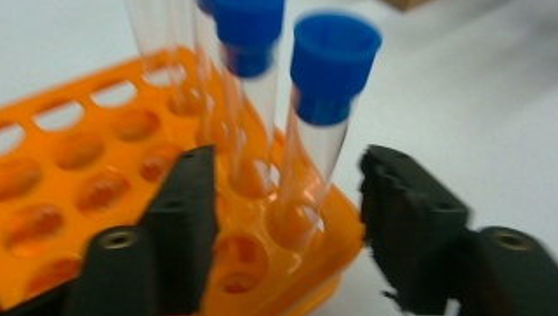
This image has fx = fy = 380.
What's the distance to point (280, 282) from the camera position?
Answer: 10.7 centimeters.
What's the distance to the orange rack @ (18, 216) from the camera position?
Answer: 11.4 centimeters.
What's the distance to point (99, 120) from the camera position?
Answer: 14.0 centimeters.
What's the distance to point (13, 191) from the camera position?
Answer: 12.3 centimeters.
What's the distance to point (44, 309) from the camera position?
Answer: 6.1 centimeters.
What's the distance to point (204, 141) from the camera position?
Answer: 13.6 centimeters.
